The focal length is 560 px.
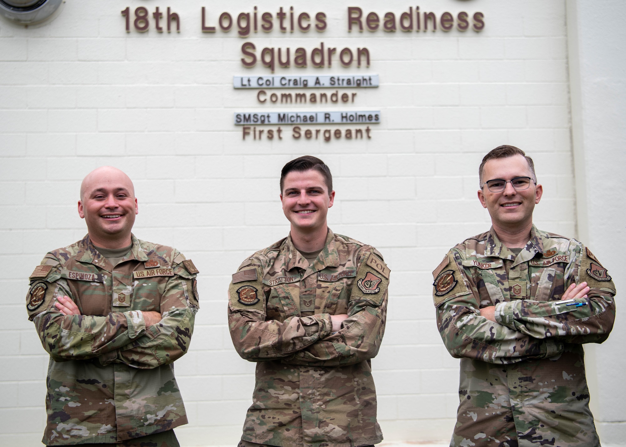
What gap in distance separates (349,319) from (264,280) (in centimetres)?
47

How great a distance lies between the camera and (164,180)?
14.7 ft

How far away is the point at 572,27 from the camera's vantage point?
462 cm

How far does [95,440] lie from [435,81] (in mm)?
3656

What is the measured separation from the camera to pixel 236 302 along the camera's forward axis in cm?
261

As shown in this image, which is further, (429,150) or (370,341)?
(429,150)

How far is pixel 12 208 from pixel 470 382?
371 cm

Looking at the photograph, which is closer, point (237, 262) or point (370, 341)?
point (370, 341)

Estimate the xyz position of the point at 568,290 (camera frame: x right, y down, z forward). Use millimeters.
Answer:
(1096, 287, 2387)

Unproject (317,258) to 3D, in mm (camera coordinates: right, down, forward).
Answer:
(22, 172, 2699)

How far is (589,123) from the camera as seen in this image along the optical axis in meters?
4.47

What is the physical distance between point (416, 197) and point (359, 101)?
922 millimetres

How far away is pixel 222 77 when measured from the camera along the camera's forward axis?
4.55 metres

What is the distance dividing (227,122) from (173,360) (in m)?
2.42

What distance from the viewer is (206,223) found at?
4.48 meters

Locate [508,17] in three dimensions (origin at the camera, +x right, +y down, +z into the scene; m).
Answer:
(1.65, -1.74, 4.70)

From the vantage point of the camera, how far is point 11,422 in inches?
169

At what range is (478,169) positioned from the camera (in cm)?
466

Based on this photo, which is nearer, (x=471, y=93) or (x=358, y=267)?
(x=358, y=267)

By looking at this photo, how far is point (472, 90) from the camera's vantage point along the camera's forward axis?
4.66m

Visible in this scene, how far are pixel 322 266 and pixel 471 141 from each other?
2.49 m
